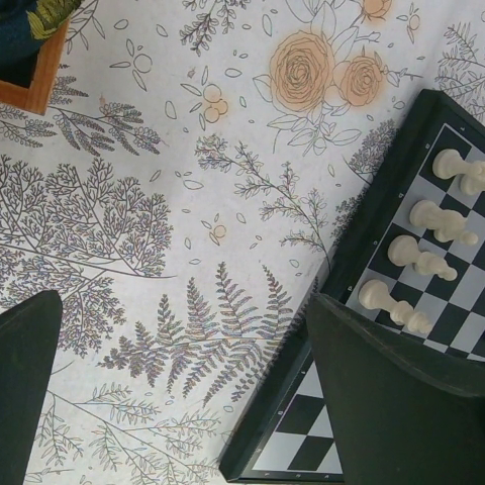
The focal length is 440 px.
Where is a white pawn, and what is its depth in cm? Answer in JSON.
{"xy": [429, 263], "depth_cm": 27.6}
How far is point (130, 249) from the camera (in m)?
0.222
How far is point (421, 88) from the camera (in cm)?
25.6
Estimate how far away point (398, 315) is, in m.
0.284
